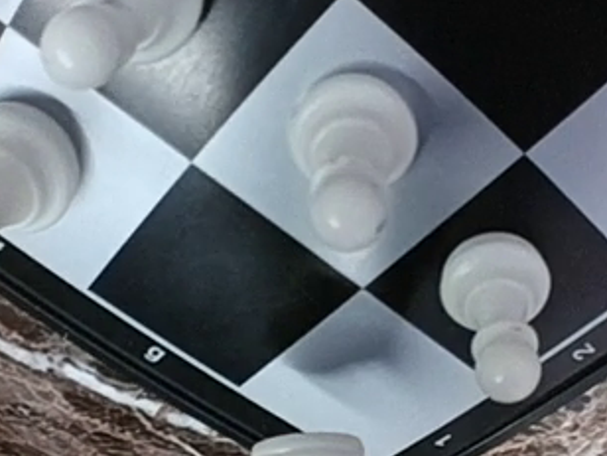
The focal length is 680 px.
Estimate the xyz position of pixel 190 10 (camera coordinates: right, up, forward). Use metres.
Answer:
(-0.013, 0.025, 0.075)

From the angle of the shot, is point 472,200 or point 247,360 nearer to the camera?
point 472,200

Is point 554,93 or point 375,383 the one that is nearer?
point 554,93

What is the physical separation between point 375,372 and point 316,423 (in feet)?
0.06

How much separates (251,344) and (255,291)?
0.037 ft

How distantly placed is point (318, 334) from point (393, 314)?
0.01 m

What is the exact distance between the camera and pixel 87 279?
10.5cm

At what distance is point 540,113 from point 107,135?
0.189 ft

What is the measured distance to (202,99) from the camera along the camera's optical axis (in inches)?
3.37

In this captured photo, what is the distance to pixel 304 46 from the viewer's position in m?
0.08

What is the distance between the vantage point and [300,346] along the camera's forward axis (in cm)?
10.9

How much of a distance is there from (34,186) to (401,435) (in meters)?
0.08

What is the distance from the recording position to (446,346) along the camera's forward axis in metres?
0.11

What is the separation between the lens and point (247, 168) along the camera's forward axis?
3.58 inches

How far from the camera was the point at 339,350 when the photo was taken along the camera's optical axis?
0.11m

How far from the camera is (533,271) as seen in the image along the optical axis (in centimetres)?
9.0

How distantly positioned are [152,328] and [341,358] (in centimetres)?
3.2

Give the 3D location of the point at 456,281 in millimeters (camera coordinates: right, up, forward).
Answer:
(21, -7, 92)

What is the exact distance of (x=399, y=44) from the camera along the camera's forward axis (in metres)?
0.08

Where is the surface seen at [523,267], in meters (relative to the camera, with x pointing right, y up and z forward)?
(0.030, -0.005, 0.090)

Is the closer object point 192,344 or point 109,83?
point 109,83
